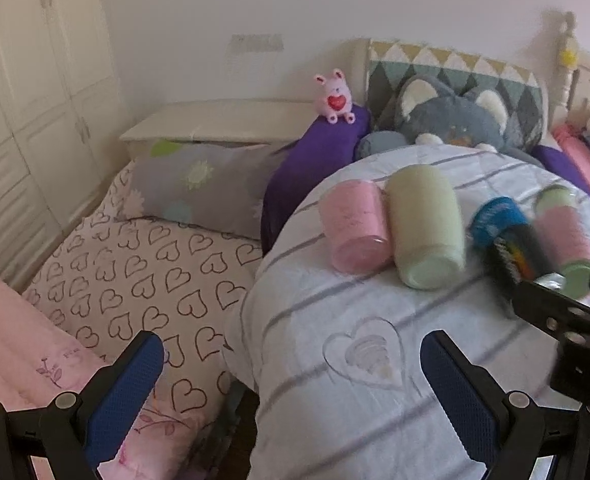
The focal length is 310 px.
**Give me the range from the camera to the spot at (x=373, y=479).
[1] 81 mm
[2] 332 mm
[3] 672 mm
[4] 164 mm**
[4]

**Depth reading at the spot at (x=325, y=246)?
[1] 152 mm
[2] 325 mm**
[2]

**What's the camera depth reading for the spot at (x=184, y=205)?
[1] 102 mm
[2] 1039 mm
[3] 480 mm
[4] 222 mm**
[2]

**The spot at (x=175, y=197) or the spot at (x=325, y=333): which one is nearer the camera?
[1] the spot at (x=175, y=197)
[2] the spot at (x=325, y=333)**
[2]

**Tell me which of the spot at (x=101, y=240) and the spot at (x=481, y=433) sits nearer to the lens.
[1] the spot at (x=481, y=433)
[2] the spot at (x=101, y=240)**
[1]

